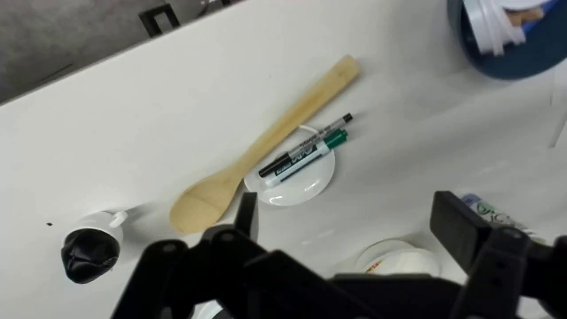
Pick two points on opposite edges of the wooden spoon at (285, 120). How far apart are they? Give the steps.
Real size ≈ 29.5 cm
Edge pixels: (178, 229), (350, 56)
Size in the image = √((350 - 178)² + (229 - 56)²) = 244 px
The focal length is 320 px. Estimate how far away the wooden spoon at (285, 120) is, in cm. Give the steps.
Depth = focal length · real size / size in the image = 320 · 29.5 / 244 = 38.7 cm
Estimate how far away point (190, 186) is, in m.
0.394
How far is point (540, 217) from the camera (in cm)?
56.7
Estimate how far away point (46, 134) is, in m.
0.368
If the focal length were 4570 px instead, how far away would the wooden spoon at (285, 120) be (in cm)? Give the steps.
Depth = focal length · real size / size in the image = 4570 · 29.5 / 244 = 552.5 cm
